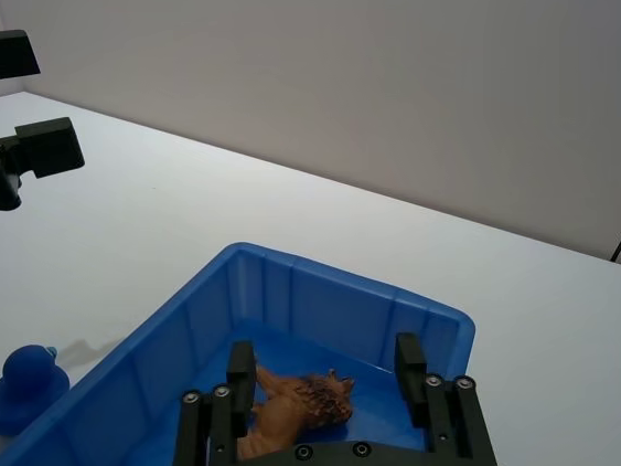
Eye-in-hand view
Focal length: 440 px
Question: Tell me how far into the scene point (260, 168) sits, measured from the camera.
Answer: About 58.6 cm from the camera.

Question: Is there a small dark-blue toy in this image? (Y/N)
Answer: Y

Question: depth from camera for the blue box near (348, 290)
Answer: It's about 29.4 cm away.

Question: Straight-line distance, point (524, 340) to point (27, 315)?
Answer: Roughly 41.4 cm.

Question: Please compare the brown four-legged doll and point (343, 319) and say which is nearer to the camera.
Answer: Going with the brown four-legged doll.

